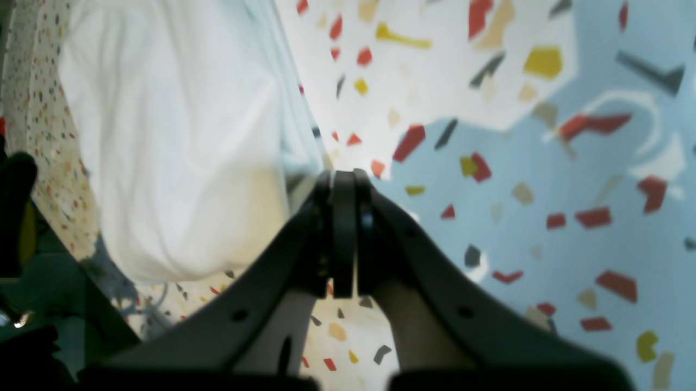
How far is point (584, 274) from where the picture was taken, in cm?
~11.0 centimetres

Is distance camera to point (453, 297) smaller than 9 centimetres? Answer yes or no.
yes

Which has the larger depth value, point (278, 112) or point (656, 373)?
point (278, 112)

Next, the distance between point (606, 109) and point (261, 268). Use cm.
~12.4 centimetres

As seen in the photo, which lies farther from the camera: point (261, 268) or point (557, 317)?
point (557, 317)

how far apart point (584, 274) and point (557, 317)
Use cm.
~2.0 centimetres

What's the distance between point (278, 112) and point (656, 373), in cm?
~20.4 centimetres

distance from camera to point (606, 109), in cm?
~10.2 centimetres

